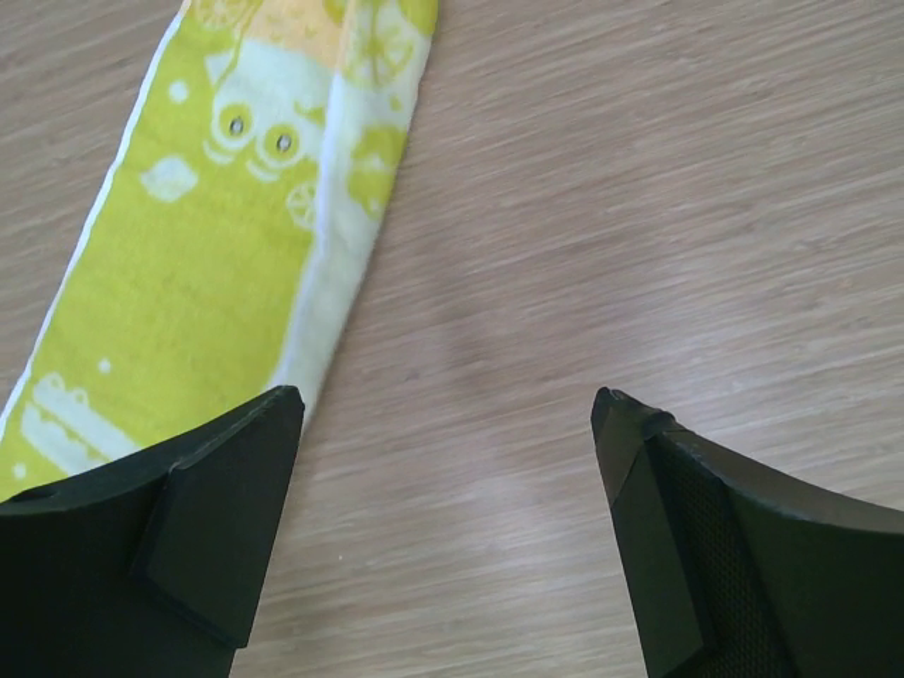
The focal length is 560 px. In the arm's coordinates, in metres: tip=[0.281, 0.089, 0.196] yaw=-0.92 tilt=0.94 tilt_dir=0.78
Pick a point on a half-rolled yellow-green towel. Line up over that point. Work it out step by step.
Half-rolled yellow-green towel: pixel (215, 274)
Going straight down, the gripper lands at: (504, 384)
Error right in the picture ≈ -0.188 m
Error up in the picture ≈ 0.069 m
Picture right, in the arm's axes = (cos(yaw), sin(yaw)) = (cos(-0.92), sin(-0.92)) = (0.606, -0.796)
Picture up, in the arm's axes = (-sin(yaw), cos(yaw)) = (0.796, 0.606)
Move = error right × picture right + error up × picture up = -0.188 × (0.606, -0.796) + 0.069 × (0.796, 0.606) = (-0.059, 0.191) m
Goal = tip + move = (0.281, 0.089) + (-0.059, 0.191) = (0.222, 0.280) m
Distance to move = √((-0.059)² + 0.191²) = 0.200 m
Already lined up (within 0.02 m)? 0.200 ≥ 0.02, so no
